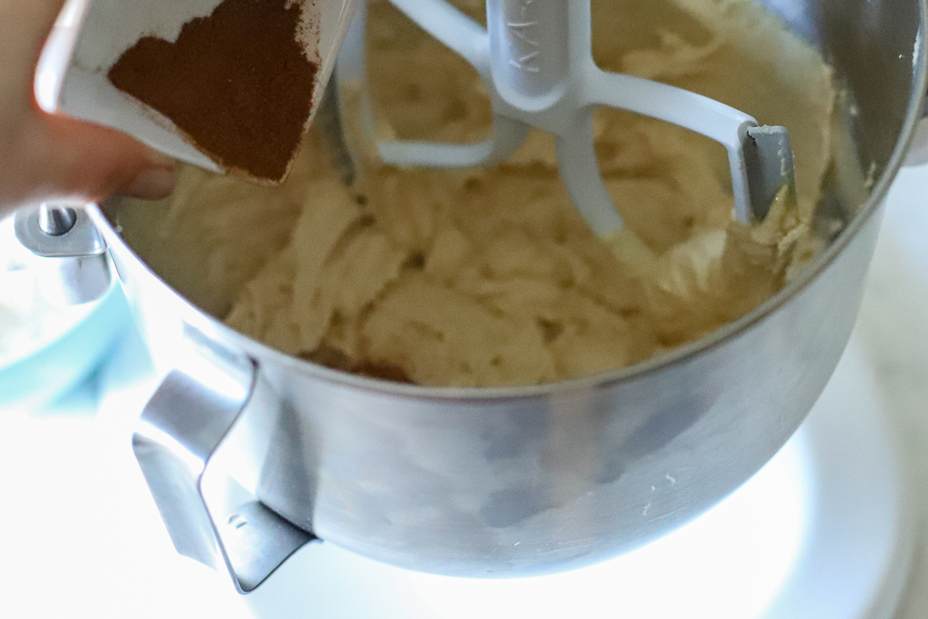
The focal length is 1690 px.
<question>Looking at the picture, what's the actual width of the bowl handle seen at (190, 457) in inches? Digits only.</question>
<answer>1.2</answer>
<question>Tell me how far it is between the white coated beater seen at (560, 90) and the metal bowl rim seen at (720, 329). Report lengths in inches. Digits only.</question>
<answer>5.8</answer>
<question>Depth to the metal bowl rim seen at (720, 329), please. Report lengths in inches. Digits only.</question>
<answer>14.8</answer>
